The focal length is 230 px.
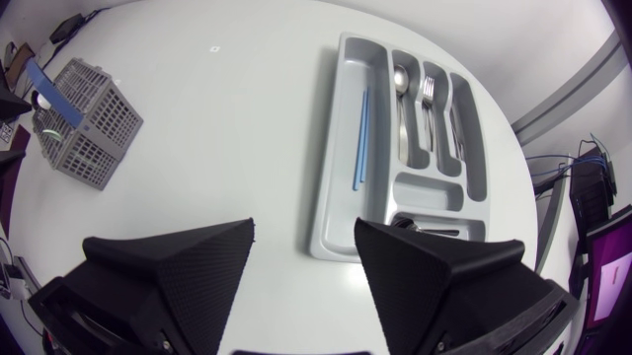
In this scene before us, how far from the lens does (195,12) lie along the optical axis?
0.418 metres

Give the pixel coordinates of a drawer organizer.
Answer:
[340, 148]

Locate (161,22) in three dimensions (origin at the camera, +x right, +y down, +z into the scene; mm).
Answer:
(-378, -375, 401)

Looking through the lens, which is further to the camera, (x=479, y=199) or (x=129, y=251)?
(x=479, y=199)

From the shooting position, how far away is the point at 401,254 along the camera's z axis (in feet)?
0.228

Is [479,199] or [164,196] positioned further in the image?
[479,199]

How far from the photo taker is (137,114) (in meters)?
0.278

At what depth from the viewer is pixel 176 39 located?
0.377 m

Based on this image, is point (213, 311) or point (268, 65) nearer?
point (213, 311)

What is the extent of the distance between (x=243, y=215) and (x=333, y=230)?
116 millimetres

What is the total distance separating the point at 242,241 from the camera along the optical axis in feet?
0.321

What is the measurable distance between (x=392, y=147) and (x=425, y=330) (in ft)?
0.829

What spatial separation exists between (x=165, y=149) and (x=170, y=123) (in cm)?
4.5

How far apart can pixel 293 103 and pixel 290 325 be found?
319mm

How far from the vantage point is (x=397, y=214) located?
0.262 meters

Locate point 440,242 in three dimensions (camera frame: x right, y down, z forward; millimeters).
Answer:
(45, 26, 63)

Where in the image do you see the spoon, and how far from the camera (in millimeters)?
(401, 84), 361 millimeters

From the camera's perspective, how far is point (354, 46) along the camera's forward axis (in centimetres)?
35.4

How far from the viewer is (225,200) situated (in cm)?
27.7
